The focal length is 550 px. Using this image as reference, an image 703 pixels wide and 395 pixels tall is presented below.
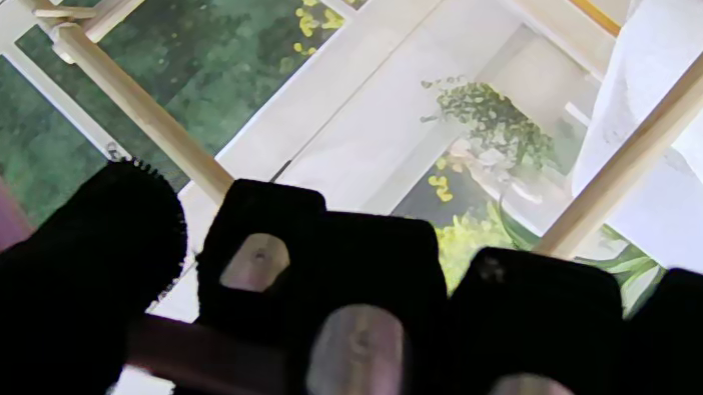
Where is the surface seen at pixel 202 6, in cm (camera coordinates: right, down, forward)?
(-13.3, -17.1, 47.4)

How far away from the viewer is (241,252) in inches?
3.08

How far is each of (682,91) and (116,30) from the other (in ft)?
1.392

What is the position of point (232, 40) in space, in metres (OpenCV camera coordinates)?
(-0.105, -0.139, 0.472)

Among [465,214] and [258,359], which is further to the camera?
[465,214]

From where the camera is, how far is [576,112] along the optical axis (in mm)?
452

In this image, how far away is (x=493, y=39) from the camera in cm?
46.6

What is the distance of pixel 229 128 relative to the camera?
0.461m

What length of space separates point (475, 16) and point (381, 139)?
5.24 inches

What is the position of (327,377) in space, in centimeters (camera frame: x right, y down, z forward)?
(-0.3, 2.1, 6.5)

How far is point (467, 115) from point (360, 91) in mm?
91

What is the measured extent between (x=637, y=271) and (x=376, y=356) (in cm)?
42.6

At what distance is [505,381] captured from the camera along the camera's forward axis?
0.207ft

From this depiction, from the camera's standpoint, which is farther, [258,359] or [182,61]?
[182,61]

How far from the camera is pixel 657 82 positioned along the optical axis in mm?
450

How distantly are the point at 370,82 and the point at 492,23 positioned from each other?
11.4 cm

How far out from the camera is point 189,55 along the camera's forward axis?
18.43 inches

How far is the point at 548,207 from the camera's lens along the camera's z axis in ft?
1.452

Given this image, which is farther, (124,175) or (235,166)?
(235,166)

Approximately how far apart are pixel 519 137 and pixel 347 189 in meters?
0.145

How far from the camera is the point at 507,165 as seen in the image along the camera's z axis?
0.451 m
